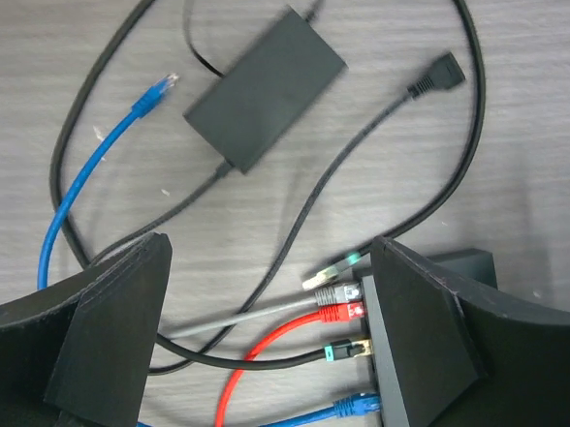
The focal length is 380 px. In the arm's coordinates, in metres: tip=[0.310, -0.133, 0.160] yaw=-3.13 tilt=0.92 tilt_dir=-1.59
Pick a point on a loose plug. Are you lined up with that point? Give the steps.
Loose plug: pixel (332, 270)
Spot straight below the gripper: (265, 227)
Gap right in the picture ≈ 0.053 m
Gap up in the picture ≈ -0.034 m
Picture right, in the arm's axes = (cos(yaw), sin(yaw)) = (cos(-3.13), sin(-3.13)) = (-1.000, -0.012)
Picture up, in the arm's axes = (-sin(yaw), cos(yaw)) = (0.012, -1.000)
Move = gap right · picture right + gap up · picture up = 0.053 · (-1.000, -0.012) + (-0.034) · (0.012, -1.000) = (-0.053, 0.033) m
Goal = tip + move = (0.310, -0.133) + (-0.053, 0.033) = (0.257, -0.100) m
Distance to move = √((-0.053)² + 0.033²) = 0.062 m
Lined up (within 0.02 m)? 0.062 ≥ 0.02, so no
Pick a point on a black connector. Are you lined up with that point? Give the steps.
Black connector: pixel (439, 74)
Spot straight below the gripper: (265, 227)
Gap right in the picture ≈ 0.132 m
Gap up in the picture ≈ 0.117 m
Picture right, in the arm's axes = (cos(yaw), sin(yaw)) = (cos(-3.13), sin(-3.13)) = (-1.000, -0.012)
Picture up, in the arm's axes = (-sin(yaw), cos(yaw)) = (0.012, -1.000)
Move = gap right · picture right + gap up · picture up = 0.132 · (-1.000, -0.012) + 0.117 · (0.012, -1.000) = (-0.131, -0.119) m
Goal = tip + move = (0.310, -0.133) + (-0.131, -0.119) = (0.179, -0.252) m
Distance to move = √((-0.131)² + (-0.119)²) = 0.177 m
Lined up (within 0.02 m)? 0.177 ≥ 0.02, so no
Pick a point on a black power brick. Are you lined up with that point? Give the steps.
Black power brick: pixel (265, 88)
Spot straight below the gripper: (265, 227)
Gap right in the picture ≈ -0.001 m
Gap up in the picture ≈ 0.095 m
Picture right, in the arm's axes = (cos(yaw), sin(yaw)) = (cos(-3.13), sin(-3.13)) = (-1.000, -0.012)
Picture up, in the arm's axes = (-sin(yaw), cos(yaw)) = (0.012, -1.000)
Move = gap right · picture right + gap up · picture up = -0.001 · (-1.000, -0.012) + 0.095 · (0.012, -1.000) = (0.002, -0.095) m
Goal = tip + move = (0.310, -0.133) + (0.002, -0.095) = (0.312, -0.228) m
Distance to move = √(0.002² + (-0.095)²) = 0.095 m
Lined up (within 0.02 m)? 0.095 ≥ 0.02, so no
